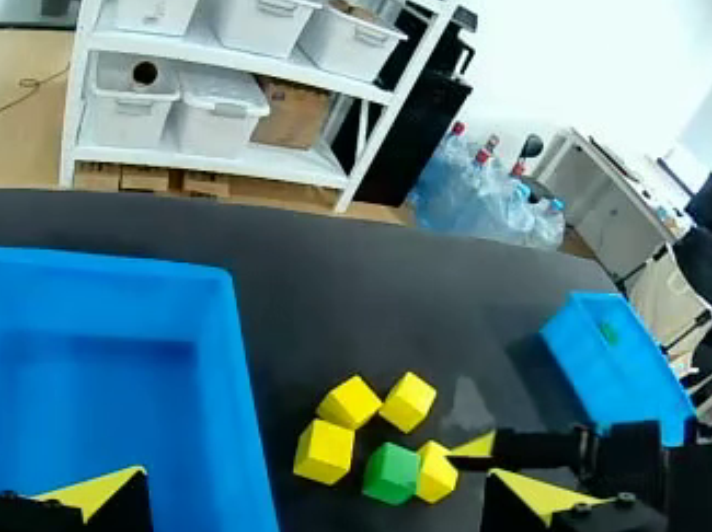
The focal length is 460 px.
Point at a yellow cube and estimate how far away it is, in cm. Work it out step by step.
Position in the image: (325, 445)
Opposite edges: (298, 443), (352, 461)
Size in the image = sqrt((352 - 298)**2 + (461 - 443)**2) = 57 px
Actual size ~ 3.7 cm
Depth = focal length * actual size / size in the image = 460 * 3.7 / 57 = 29.9 cm
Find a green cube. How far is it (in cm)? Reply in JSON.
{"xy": [393, 467], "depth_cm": 29.7}
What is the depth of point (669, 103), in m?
2.332
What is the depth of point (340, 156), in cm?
192.9
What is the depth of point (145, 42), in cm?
112.7
